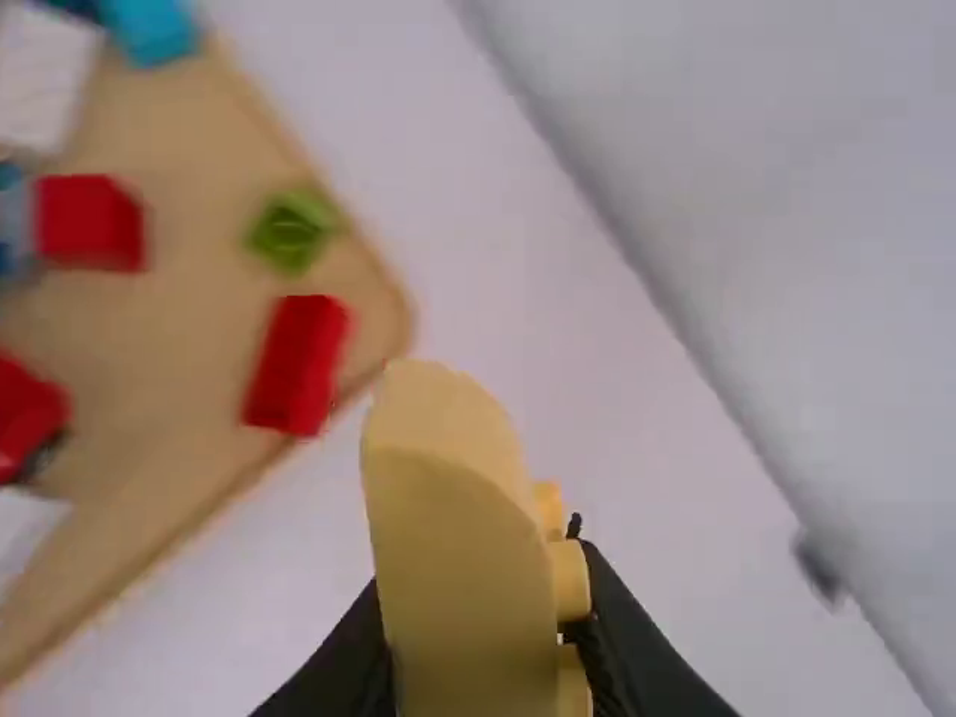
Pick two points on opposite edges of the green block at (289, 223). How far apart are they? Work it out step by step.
Physical size ≈ 3.1 cm
Edges: (268, 206), (320, 250)
Size in the image = √((320 − 268)² + (250 − 206)²) = 68 px
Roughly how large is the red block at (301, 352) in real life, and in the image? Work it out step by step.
Physical size ≈ 6.3 cm
Edges: (282, 431), (315, 296)
Size in the image = √((315 − 282)² + (431 − 296)²) = 139 px
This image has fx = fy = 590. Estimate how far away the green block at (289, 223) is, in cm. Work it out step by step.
Depth = focal length × physical size ÷ size in the image = 590 × 3.1 ÷ 68 = 26.9 cm
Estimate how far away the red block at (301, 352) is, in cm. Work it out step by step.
Depth = focal length × physical size ÷ size in the image = 590 × 6.3 ÷ 139 = 26.7 cm
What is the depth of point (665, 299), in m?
0.455
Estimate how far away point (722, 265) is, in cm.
40.6
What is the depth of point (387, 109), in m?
0.347
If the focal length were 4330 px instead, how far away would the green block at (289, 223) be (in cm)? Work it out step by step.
Depth = focal length × physical size ÷ size in the image = 4330 × 3.1 ÷ 68 = 197.4 cm
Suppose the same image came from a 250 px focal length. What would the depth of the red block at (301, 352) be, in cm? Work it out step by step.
Depth = focal length × physical size ÷ size in the image = 250 × 6.3 ÷ 139 = 11.3 cm
